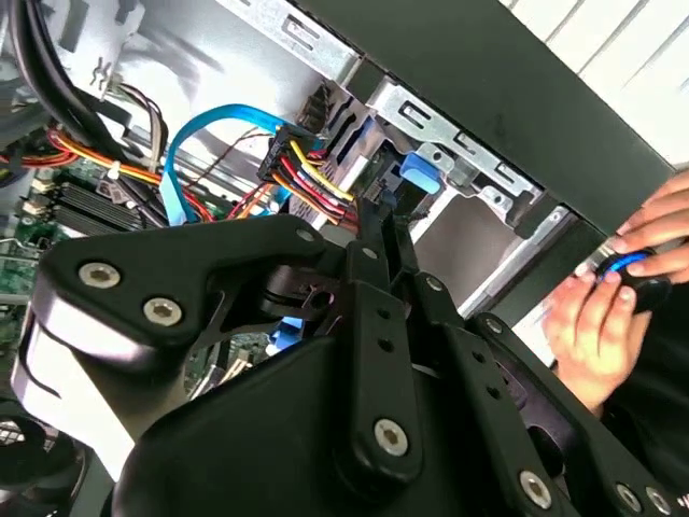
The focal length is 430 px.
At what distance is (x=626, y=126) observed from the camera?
0.513 feet

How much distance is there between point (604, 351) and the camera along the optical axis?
39.6cm

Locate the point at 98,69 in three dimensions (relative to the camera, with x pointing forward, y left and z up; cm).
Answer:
(22.7, 13.2, 10.1)

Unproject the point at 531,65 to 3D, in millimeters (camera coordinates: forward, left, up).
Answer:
(141, -63, 64)

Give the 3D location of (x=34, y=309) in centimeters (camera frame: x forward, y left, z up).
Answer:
(6.8, 5.0, -0.9)

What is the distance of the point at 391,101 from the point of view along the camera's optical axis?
0.147 meters

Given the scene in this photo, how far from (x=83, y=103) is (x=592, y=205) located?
0.228 metres

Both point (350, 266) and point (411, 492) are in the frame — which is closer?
point (411, 492)

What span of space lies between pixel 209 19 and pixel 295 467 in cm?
28.9

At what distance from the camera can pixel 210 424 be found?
0.060 m

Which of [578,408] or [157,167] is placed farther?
[157,167]

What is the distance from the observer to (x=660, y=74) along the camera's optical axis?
1.065 feet

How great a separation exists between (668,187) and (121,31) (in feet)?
1.411

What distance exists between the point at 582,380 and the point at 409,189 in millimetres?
376

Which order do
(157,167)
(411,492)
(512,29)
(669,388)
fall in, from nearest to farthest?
1. (411,492)
2. (512,29)
3. (157,167)
4. (669,388)

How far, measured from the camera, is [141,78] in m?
0.286

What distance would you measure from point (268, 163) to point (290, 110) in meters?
0.159

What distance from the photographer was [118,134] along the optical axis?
295mm

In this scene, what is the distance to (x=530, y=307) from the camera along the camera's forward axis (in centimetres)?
19.9

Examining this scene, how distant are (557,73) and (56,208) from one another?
1.063ft

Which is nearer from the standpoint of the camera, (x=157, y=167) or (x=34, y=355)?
(x=34, y=355)

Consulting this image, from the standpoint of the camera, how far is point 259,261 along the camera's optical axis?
3.82 inches

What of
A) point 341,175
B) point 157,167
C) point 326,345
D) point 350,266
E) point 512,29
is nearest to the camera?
point 326,345
